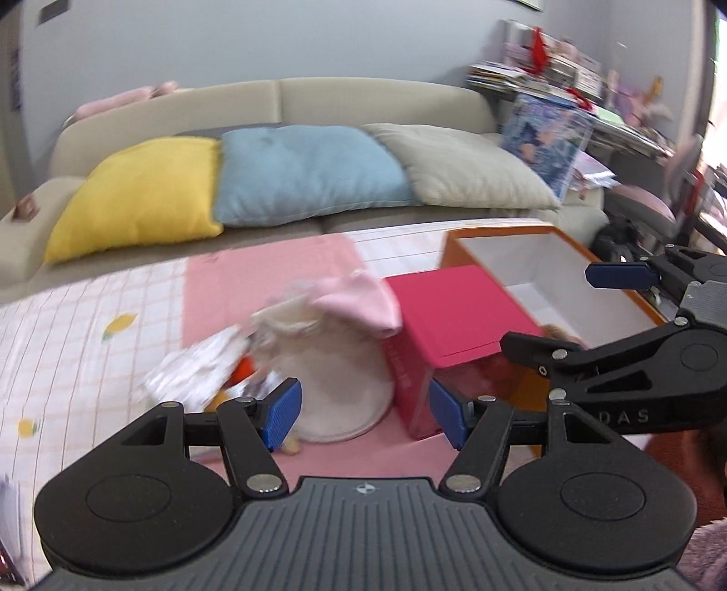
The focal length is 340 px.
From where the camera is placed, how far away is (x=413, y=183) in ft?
2.271

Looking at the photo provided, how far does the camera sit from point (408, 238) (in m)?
0.619

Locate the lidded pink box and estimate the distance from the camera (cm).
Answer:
(448, 314), 28.8 cm

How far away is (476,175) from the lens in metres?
0.705

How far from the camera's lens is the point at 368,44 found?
3.826 ft

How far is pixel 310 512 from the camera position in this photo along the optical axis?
0.172ft

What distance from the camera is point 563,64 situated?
120.8 cm

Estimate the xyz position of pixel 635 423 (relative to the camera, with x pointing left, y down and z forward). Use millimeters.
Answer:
(-104, 46, 93)

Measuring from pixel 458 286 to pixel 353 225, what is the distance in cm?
41.8

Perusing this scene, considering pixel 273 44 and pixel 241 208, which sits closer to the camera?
pixel 241 208

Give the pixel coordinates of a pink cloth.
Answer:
(359, 303)

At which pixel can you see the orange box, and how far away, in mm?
[523,239], 468 mm

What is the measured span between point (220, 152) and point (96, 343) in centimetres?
55.3

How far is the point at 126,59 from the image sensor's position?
84.0cm

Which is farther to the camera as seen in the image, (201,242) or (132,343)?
(201,242)

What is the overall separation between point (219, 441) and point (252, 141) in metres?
0.787

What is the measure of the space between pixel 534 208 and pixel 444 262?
528mm

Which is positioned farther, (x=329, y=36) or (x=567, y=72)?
(x=567, y=72)

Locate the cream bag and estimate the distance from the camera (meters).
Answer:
(336, 378), 0.338 meters

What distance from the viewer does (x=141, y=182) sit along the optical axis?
550 millimetres

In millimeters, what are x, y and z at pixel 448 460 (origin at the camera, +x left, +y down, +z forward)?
(-82, 153, 301)
